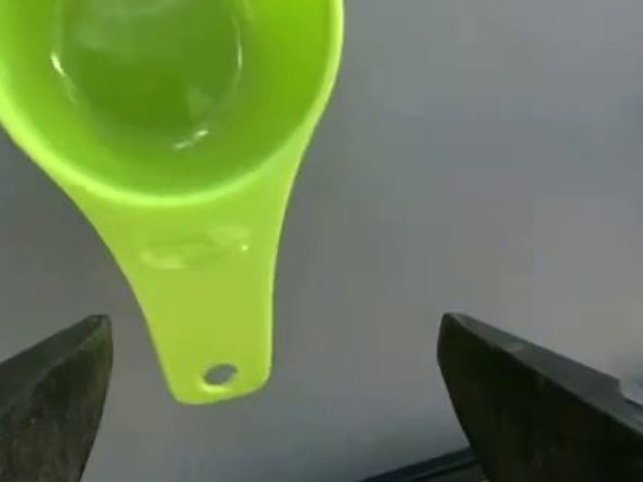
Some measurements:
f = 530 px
Question: depth from camera for the green cup near column 148, row 77
Report lengths in centimeters. Digits only.
Answer: 14.8

Question: depth from camera for the surface at column 374, row 192
Report lengths in centimeters. Digits only.
Answer: 17.9

Question: depth from camera for the surface at column 590, row 468
Report lengths in centimeters. Digits only.
Answer: 7.3

Question: depth from camera for the surface at column 388, row 288
Report lengths in centimeters. Digits only.
Answer: 18.8

Question: depth from camera for the surface at column 611, row 59
Report lengths in centimeters. Digits only.
Answer: 19.2

Question: depth from camera for the surface at column 476, row 159
Report lengths in centimeters. Digits only.
Answer: 18.6

